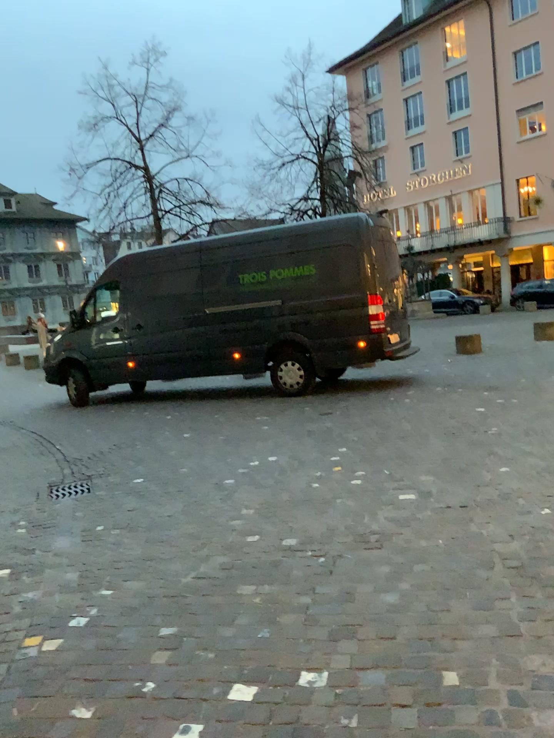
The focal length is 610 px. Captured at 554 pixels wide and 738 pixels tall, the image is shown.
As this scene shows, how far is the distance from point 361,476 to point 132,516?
1.78 meters

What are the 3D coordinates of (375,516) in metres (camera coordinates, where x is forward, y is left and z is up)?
(3.92, -0.64, -1.00)

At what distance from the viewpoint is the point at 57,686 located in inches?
94.6

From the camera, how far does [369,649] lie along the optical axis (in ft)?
7.93

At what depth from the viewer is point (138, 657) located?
2539mm

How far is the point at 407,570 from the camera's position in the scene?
10.1 ft

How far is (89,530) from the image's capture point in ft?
14.2

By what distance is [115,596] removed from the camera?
317 cm

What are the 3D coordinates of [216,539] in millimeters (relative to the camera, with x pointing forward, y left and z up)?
(3854, 373, -1123)

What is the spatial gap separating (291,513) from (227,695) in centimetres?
199

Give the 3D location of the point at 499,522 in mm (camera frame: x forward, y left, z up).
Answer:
(3543, -1294, -932)

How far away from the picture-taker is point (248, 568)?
11.0 feet

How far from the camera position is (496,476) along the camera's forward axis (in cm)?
440

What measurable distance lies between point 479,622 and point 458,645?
0.19 metres

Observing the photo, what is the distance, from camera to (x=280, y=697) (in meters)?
2.17

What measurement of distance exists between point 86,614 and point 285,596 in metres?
0.98
